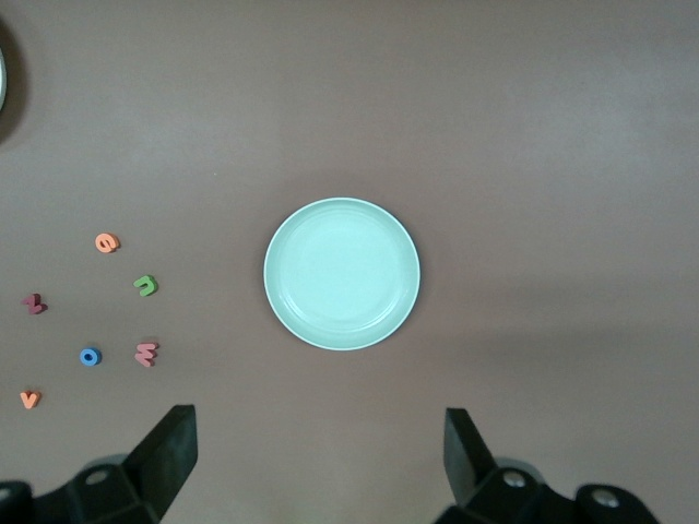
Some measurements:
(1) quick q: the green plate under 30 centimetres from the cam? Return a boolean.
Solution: False
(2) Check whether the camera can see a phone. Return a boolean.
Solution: False
